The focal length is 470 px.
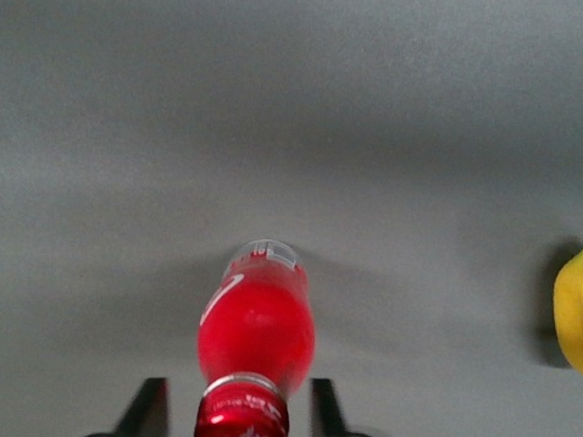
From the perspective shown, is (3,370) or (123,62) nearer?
(123,62)

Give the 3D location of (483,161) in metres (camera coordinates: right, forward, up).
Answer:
(0.119, 0.302, 0.035)

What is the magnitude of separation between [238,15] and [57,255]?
190 millimetres

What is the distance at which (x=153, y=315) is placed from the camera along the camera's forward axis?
12.02 inches

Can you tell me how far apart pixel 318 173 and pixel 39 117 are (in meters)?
0.18

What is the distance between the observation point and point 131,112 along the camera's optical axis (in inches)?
11.36

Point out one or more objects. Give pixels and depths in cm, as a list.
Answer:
- cap (240, 432): 12.4 cm

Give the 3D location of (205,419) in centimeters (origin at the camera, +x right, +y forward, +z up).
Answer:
(-2.4, 12.7, -5.6)

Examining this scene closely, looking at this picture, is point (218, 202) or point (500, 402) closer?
point (218, 202)

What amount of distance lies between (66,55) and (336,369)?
264mm

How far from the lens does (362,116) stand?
29.5 centimetres

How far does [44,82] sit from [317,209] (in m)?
0.19

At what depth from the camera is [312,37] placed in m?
0.29

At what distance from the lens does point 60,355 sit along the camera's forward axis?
306mm

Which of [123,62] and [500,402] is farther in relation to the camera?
[500,402]

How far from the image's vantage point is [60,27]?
28.0 centimetres

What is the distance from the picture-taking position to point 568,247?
31.1 centimetres

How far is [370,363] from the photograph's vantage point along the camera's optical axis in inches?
12.42
